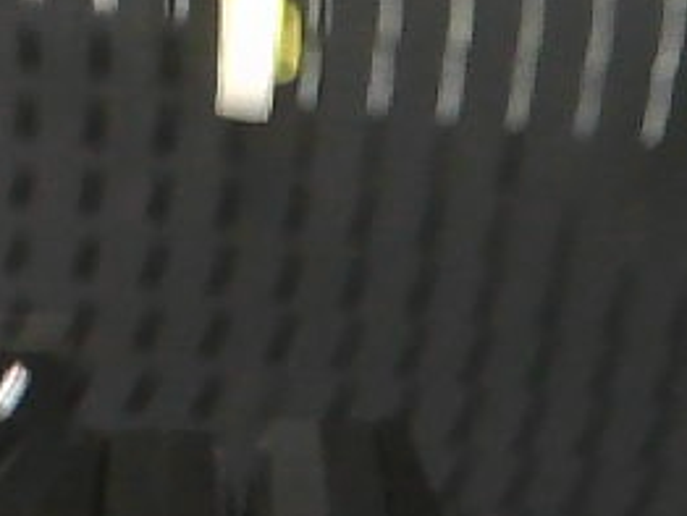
What's the depth to the surface at (376,449)?
A) 101.7 cm
B) 10.8 cm
C) 48.1 cm
D) 22.8 cm
Answer:
B
How far does the camera sit from the surface at (402,153)?
A) 30.3 cm
B) 45.2 cm
Answer:
A
How much distance separates the camera from the yellow switch at (255,1)?
A) 27.4 cm
B) 19.4 cm
Answer:
A
The surface at (255,483) — depth?
A) 10.4 cm
B) 5.1 cm
Answer:
A
Let me know the depth of the surface at (179,168).
A) 29.8 cm
B) 56.0 cm
Answer:
A
Estimate the distance from the camera to the surface at (475,467).
A) 15.8 cm
B) 33.1 cm
Answer:
B
